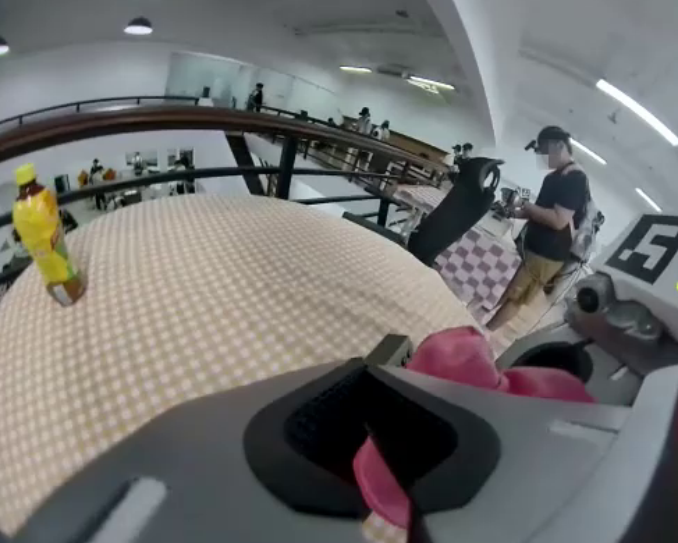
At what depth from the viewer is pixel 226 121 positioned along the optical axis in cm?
68.2

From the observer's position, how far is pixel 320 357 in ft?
1.07

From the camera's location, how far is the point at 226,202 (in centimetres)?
62.5

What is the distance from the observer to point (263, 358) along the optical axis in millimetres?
306

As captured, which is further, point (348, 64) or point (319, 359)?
point (348, 64)

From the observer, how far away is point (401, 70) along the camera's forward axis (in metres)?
4.76

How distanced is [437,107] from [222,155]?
21.672ft

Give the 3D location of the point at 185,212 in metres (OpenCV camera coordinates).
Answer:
(-0.447, -0.163, 0.532)

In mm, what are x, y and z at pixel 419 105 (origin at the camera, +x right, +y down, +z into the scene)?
(2600, -5632, 5510)

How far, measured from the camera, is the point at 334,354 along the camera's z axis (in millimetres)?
335

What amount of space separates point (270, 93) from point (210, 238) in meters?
8.54

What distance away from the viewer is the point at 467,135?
5.20 metres

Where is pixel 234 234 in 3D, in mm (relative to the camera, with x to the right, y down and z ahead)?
(-270, -92, 514)

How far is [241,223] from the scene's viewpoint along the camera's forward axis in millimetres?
559

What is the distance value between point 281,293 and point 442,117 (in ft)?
25.79

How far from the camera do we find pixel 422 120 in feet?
18.66

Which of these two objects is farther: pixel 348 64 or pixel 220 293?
pixel 348 64

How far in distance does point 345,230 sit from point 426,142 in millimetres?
7567

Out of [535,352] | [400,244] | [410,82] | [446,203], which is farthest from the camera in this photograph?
[410,82]

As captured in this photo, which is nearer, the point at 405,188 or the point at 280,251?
the point at 280,251

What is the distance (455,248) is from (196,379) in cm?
163.4

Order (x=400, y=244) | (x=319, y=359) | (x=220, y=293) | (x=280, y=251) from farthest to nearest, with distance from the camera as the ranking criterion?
(x=400, y=244), (x=280, y=251), (x=220, y=293), (x=319, y=359)

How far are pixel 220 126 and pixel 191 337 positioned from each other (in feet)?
2.68
